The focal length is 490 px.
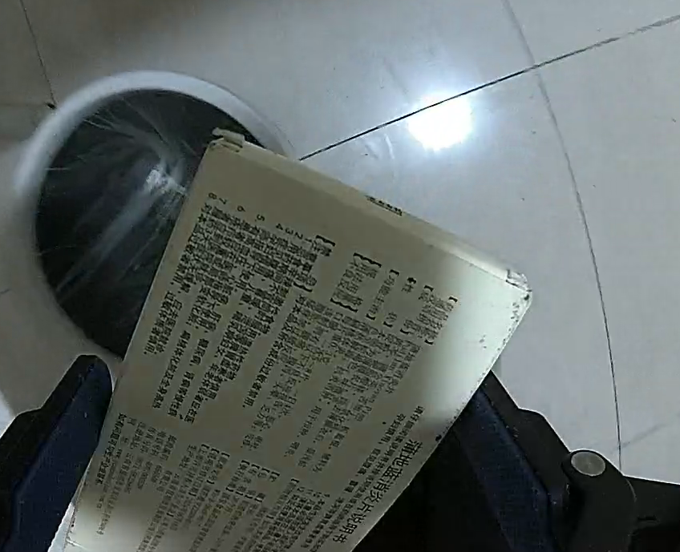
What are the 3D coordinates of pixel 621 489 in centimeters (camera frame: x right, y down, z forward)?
(4.8, 3.6, 6.8)

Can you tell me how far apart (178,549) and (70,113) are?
31.2 centimetres

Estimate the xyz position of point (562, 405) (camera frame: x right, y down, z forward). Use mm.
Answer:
(305, 180, 612)

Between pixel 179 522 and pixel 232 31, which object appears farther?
pixel 232 31

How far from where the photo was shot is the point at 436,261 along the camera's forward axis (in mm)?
83

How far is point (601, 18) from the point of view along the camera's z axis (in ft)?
1.552

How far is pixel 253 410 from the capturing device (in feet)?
0.296

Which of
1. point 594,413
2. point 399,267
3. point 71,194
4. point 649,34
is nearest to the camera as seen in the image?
point 399,267

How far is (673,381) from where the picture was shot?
601 mm

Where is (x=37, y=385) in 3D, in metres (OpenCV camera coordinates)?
(-0.456, 0.181, 0.647)

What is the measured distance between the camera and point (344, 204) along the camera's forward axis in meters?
0.081

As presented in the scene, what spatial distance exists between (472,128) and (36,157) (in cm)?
43.4

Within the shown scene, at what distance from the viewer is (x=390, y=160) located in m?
0.532

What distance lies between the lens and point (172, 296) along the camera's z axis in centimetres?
8.2

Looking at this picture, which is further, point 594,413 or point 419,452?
point 594,413

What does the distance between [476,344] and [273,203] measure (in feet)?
0.144

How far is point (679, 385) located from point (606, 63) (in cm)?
47.0

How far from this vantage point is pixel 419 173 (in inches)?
21.06

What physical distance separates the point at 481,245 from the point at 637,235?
0.707ft

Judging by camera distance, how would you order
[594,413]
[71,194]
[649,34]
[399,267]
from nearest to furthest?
[399,267] → [71,194] → [649,34] → [594,413]

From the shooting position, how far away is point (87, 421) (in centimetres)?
8.7

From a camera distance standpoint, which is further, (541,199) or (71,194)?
(541,199)

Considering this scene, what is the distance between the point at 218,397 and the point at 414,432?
0.124 feet
